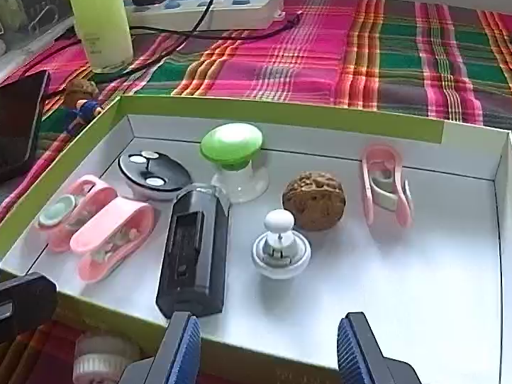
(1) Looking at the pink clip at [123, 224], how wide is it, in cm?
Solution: 2.6 cm
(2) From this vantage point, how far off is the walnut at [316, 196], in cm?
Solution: 20.1 cm
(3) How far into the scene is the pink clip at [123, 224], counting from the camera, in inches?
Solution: 8.4 in
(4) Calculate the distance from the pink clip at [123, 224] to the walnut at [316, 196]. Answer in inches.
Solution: 3.8 in
